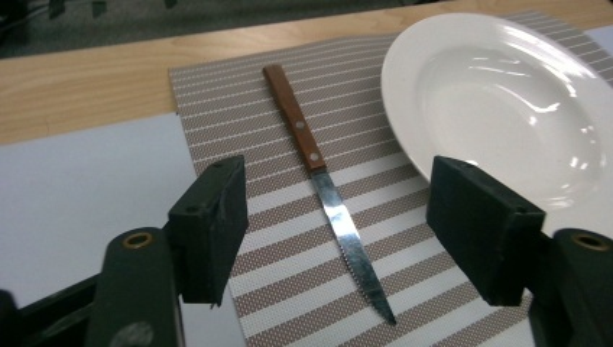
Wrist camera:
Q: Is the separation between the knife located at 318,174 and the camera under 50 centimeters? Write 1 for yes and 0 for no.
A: 1
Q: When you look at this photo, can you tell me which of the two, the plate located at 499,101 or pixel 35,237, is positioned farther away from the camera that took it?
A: The plate located at 499,101, it's more distant.
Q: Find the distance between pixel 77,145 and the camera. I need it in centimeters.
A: I'd estimate 21.0 centimeters.
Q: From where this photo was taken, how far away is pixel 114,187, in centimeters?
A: Around 20.1 centimeters.
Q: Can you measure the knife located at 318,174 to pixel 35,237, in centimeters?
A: Roughly 17.5 centimeters in a straight line.
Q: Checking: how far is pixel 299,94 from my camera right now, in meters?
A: Close to 0.257 meters.
